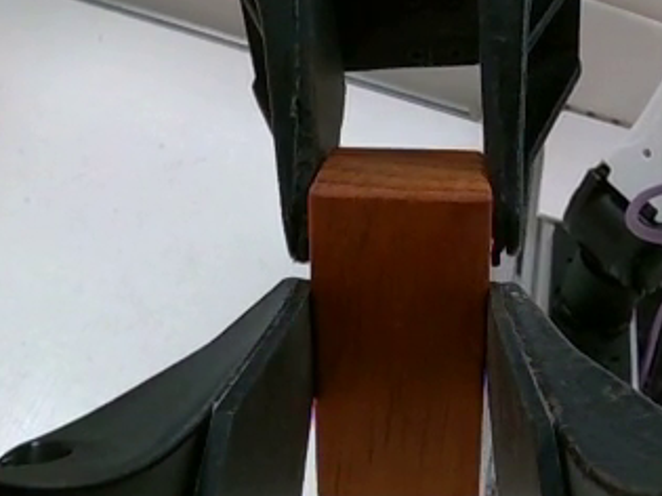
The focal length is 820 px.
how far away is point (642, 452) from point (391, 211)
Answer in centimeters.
7.1
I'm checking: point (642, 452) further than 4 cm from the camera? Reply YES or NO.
YES
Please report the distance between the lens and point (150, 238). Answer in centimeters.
66.7
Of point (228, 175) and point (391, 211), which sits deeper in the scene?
point (228, 175)
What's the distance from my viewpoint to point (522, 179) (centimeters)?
14.5
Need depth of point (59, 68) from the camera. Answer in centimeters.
80.0
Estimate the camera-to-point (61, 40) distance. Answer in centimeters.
83.1
